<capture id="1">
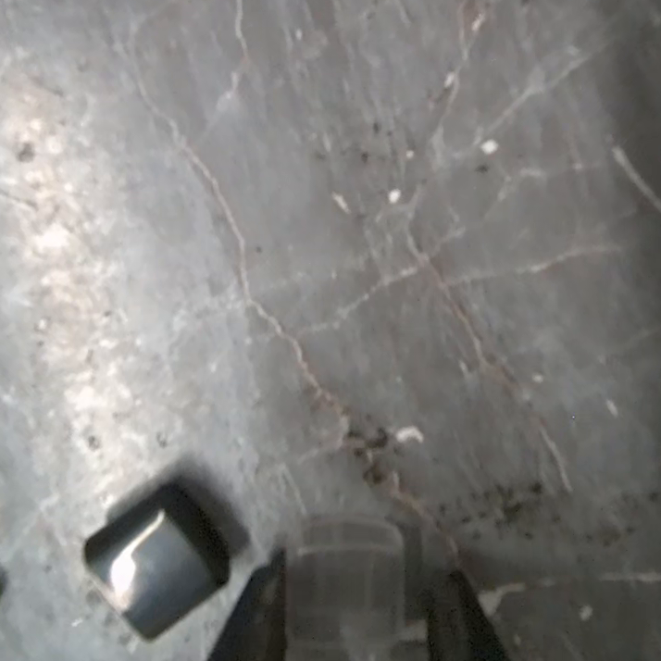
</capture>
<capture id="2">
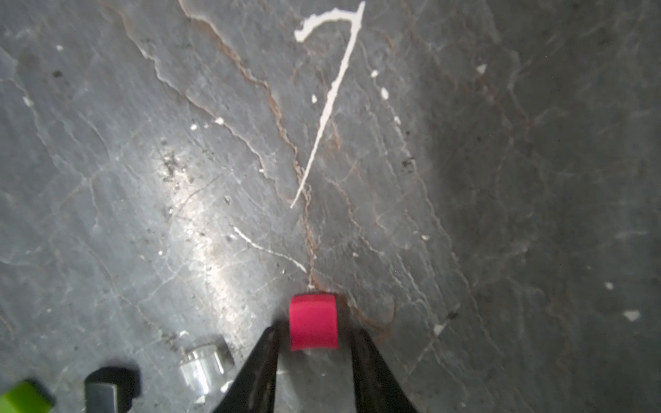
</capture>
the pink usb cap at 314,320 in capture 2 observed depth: 8.9 centimetres
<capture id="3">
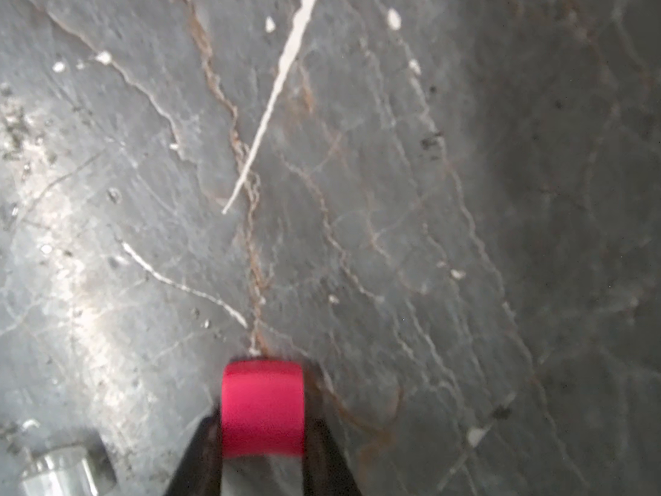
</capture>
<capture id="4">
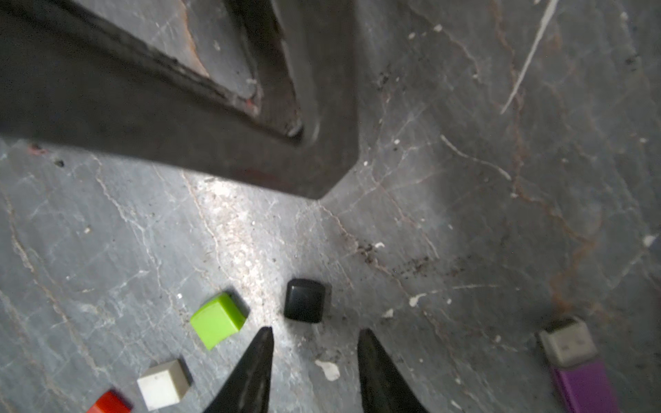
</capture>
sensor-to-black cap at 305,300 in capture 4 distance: 10.1 centimetres
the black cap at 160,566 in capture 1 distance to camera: 9.1 centimetres
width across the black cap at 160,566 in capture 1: 1.8 centimetres
